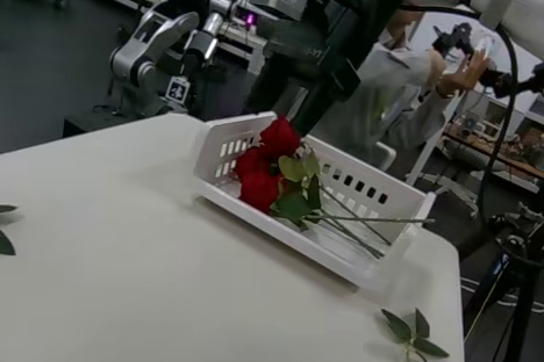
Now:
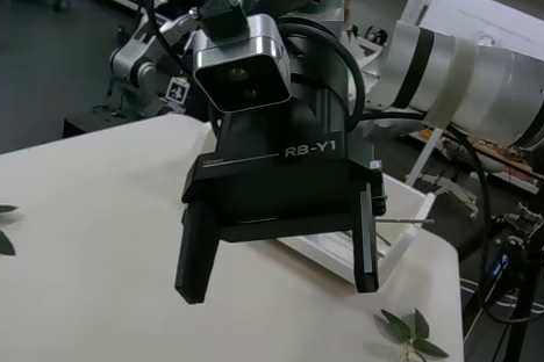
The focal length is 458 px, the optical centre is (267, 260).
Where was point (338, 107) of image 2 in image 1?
moved
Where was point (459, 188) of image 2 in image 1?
[460, 187]
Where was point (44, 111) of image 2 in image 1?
[44, 111]
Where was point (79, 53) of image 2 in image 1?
[79, 53]
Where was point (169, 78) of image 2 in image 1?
[169, 77]
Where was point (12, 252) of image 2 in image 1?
[12, 251]
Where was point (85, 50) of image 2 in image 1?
[85, 49]
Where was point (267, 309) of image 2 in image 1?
[268, 309]
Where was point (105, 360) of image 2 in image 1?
[105, 360]
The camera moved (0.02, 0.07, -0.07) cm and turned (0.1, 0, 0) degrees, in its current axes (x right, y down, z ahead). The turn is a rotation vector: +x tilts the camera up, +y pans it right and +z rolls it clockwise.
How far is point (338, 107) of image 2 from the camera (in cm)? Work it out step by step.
Match in image 1: it moved, so can't triangulate
Depth by eye ≈ 28.9 cm
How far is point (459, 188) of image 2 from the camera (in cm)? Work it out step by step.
Match in image 1: (460, 187)
Lens distortion: small
Corrected for the turn = (460, 187) rotated by (-0.1, 0, 0) degrees = (460, 188)
Shift in x = 460 − 459 = 1 px, too small to triangulate
Depth by eye ≈ 413.3 cm
